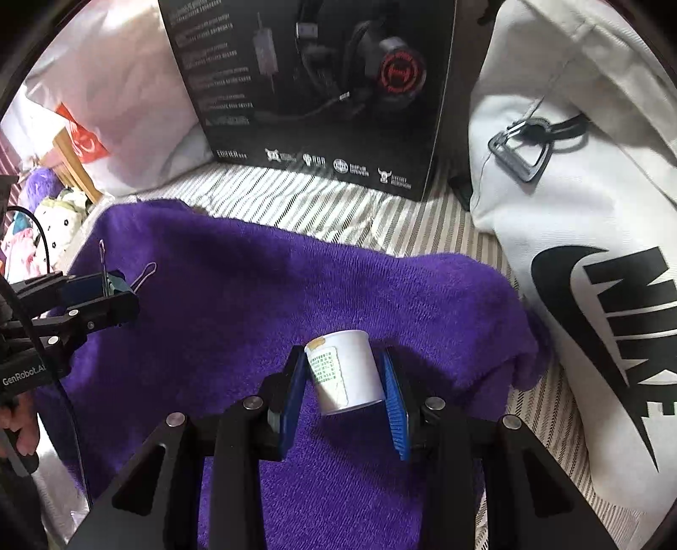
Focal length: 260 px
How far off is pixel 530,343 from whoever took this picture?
Maybe 0.086 metres.
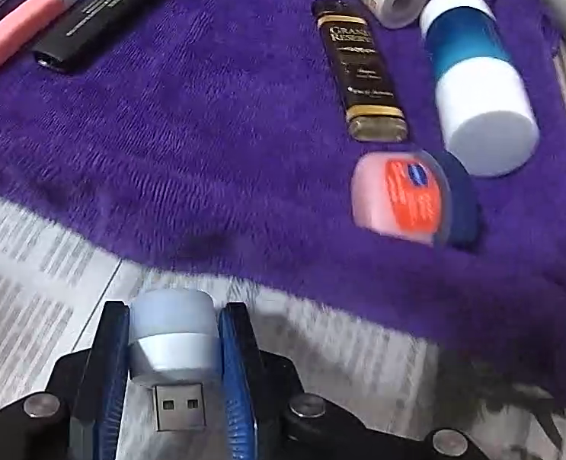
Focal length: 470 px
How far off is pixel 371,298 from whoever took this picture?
Maybe 0.122 metres.
